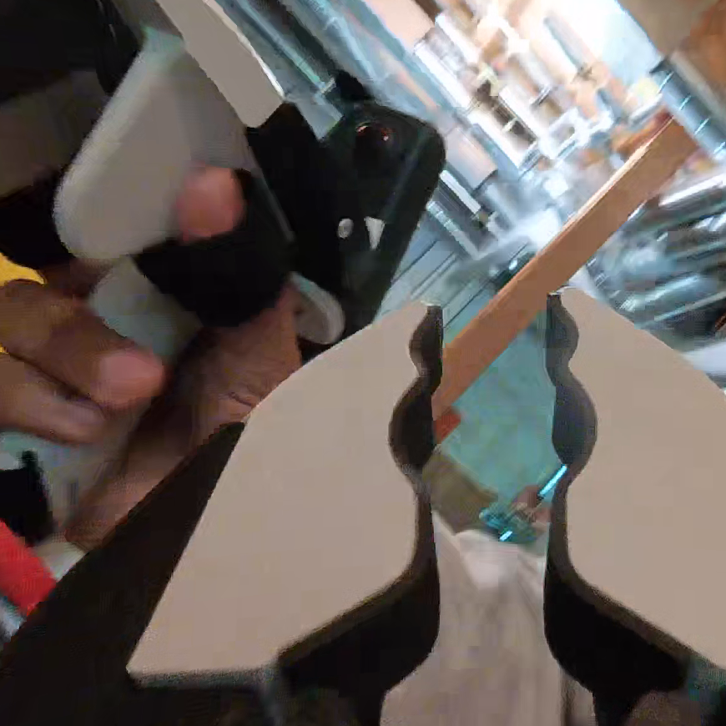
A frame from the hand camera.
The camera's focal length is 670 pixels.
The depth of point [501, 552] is 32.9 cm.
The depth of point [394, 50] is 492.6 cm.
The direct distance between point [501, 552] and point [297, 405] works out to 25.7 cm.
